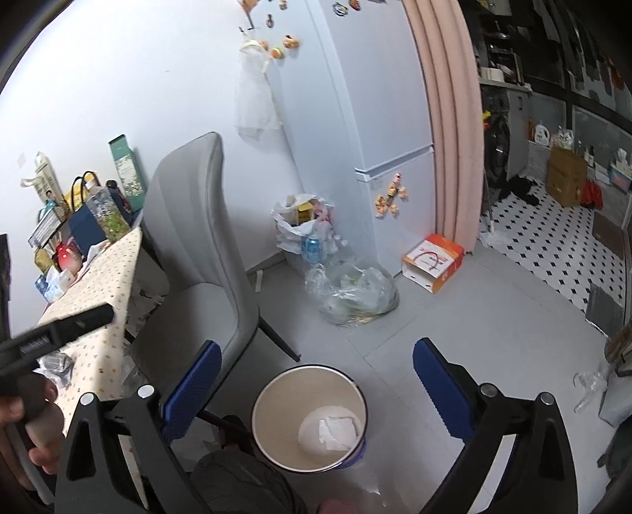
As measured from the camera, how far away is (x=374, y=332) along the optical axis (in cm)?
98.6

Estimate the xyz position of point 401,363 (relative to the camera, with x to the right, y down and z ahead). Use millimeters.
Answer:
(330, 354, 851)

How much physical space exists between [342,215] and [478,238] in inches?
33.37

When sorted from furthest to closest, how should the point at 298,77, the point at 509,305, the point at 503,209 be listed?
the point at 503,209 > the point at 509,305 > the point at 298,77

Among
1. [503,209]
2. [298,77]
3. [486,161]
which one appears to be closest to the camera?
[298,77]

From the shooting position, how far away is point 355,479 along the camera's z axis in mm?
574

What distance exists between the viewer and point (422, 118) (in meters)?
0.792

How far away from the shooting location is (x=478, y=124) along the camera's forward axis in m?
0.665

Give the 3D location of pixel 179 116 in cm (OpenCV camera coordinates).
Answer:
(-61.3, -69.4, 79.7)

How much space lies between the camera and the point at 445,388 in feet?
0.244

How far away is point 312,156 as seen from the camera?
3.257 ft

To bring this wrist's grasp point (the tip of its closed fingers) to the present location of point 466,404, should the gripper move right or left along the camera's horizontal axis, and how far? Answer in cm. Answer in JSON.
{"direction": "right", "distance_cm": 4.8}

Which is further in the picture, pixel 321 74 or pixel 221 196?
pixel 321 74

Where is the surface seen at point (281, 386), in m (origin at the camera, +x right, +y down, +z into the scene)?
(-0.079, 0.265, 0.510)

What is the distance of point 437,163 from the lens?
931mm

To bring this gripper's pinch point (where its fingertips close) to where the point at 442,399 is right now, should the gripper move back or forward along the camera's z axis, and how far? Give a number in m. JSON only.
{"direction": "back", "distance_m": 0.054}

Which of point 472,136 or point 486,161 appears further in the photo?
point 486,161

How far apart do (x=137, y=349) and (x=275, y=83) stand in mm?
1189

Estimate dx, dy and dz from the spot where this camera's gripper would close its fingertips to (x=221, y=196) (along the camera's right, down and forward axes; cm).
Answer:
(-20.9, -20.1, 35.9)

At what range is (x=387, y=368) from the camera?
2.797ft

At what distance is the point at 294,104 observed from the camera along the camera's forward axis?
2.718ft

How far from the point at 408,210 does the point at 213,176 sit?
31.89 inches

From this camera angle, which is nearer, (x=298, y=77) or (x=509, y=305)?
(x=298, y=77)

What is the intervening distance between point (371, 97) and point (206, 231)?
0.660m

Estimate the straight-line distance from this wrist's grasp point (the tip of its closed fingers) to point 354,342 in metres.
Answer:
0.901

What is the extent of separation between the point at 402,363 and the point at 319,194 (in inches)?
33.47

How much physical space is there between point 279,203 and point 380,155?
25.74 inches
